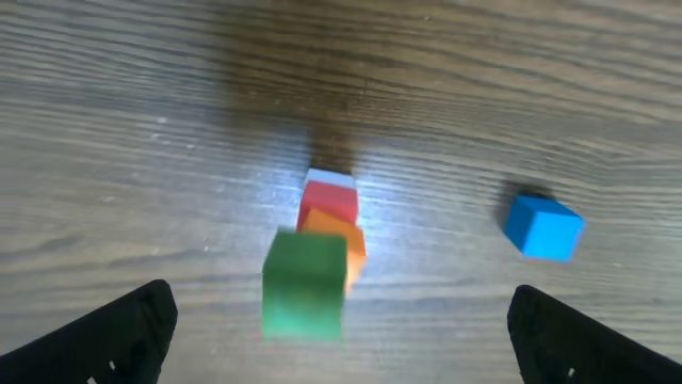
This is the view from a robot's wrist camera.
Q1. i need the depth for the gripped green cube at (304, 268)
Answer in mm. No need to be exact. Say it as you would aloud.
A1. One hundred six millimetres.

Q2. width of the gripped green cube at (304, 268)? Answer in mm. No need to be exact. Say it as you would aloud.
A2. Twenty-four millimetres.

Q3. how long the gripped green cube at (304, 268) is? Answer in mm. No need to be exact. Say it as you would aloud.
A3. Thirty-four millimetres.

